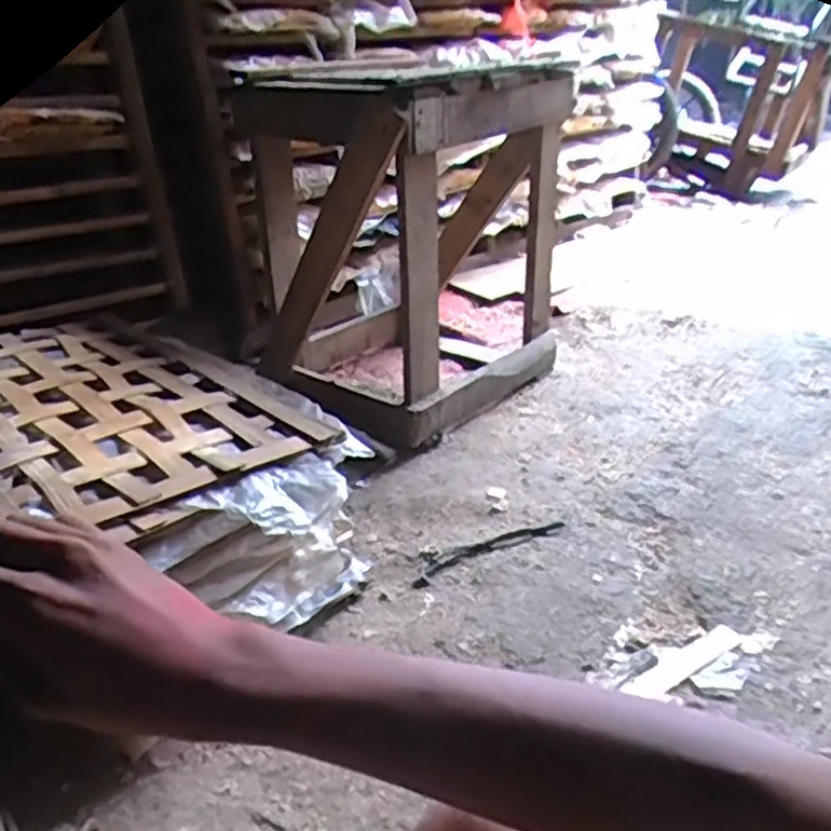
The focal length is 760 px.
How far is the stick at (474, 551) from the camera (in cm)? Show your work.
Opposite edges: (411, 584), (563, 522)
True span ≈ 23.2 cm
Apparent span = √((563 - 411)² + (584 - 522)²) = 164 px
Distance from the camera = focal length · true span / apparent span = 760 · 23.2 / 164 = 107.5 cm
